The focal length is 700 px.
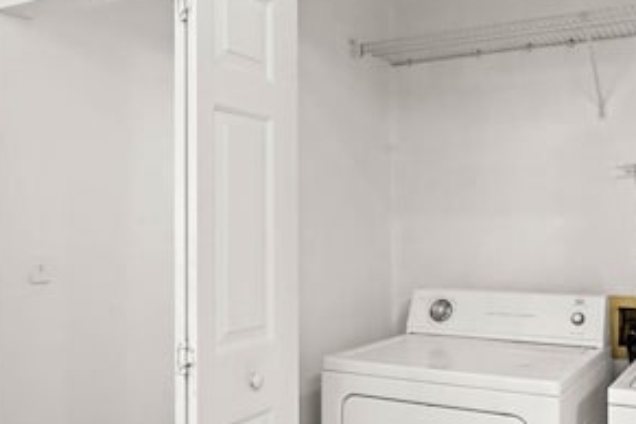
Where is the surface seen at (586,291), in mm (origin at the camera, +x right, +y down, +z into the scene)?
(983, 291, 2445)

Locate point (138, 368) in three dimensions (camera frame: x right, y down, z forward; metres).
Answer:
(-0.76, 0.69, 3.24)

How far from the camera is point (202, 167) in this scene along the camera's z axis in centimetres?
165

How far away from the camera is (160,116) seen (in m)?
3.37

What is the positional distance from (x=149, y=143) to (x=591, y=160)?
6.32 ft

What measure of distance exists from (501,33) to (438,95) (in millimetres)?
385

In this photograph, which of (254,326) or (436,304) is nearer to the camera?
(254,326)

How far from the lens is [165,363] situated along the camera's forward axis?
3.36 metres

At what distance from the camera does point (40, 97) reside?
285 cm

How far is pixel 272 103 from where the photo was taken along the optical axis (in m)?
1.90

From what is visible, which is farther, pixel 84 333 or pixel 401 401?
pixel 84 333

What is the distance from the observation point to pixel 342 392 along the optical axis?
2077 millimetres

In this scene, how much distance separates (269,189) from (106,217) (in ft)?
4.64

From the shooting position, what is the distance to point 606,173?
242 centimetres

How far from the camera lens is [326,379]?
2.11 meters

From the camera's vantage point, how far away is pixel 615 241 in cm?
240

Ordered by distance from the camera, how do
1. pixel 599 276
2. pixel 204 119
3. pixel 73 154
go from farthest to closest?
pixel 73 154, pixel 599 276, pixel 204 119

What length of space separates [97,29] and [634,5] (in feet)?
6.88

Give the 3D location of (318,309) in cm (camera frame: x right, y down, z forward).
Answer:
(1, 32, 236)

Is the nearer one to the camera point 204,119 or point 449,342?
point 204,119

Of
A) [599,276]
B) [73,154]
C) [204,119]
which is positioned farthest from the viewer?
[73,154]

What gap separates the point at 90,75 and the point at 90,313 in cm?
95

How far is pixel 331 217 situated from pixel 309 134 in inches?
11.7
